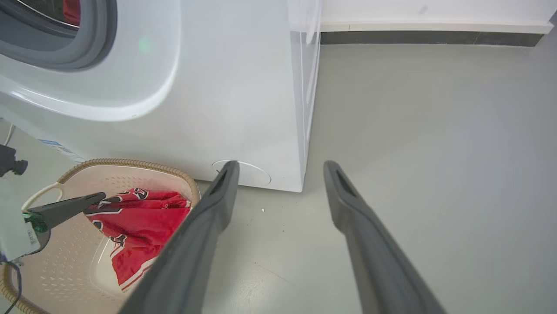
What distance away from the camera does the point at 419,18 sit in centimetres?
64.2

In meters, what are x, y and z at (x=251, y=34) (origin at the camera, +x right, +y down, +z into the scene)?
(-0.021, -0.098, 0.176)

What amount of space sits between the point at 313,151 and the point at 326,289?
0.968ft

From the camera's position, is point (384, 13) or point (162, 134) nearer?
point (162, 134)

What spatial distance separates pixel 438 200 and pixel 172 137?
1.710 feet

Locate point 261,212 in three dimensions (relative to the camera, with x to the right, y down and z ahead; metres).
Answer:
(-0.035, 0.128, 0.468)

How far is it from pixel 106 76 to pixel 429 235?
0.592 m

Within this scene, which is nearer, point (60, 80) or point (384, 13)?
point (60, 80)

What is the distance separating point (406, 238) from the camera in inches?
15.80

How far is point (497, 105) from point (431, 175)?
0.988ft

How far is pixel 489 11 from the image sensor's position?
1.892 feet

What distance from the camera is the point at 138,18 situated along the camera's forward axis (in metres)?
0.201

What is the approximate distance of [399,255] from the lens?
0.064m

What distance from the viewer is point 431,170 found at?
18.35 inches

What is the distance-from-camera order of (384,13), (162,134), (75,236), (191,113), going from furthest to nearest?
1. (384,13)
2. (75,236)
3. (162,134)
4. (191,113)

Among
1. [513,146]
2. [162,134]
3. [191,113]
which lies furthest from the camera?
[513,146]

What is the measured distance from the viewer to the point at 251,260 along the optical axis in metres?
0.419

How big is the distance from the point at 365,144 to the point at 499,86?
0.430 meters

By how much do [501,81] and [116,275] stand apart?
3.519 feet

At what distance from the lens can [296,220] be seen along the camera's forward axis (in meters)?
0.449

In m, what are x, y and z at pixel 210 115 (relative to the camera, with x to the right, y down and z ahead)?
(-0.085, -0.050, 0.274)

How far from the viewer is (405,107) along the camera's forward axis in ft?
1.874

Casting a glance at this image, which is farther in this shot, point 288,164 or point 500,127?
point 500,127
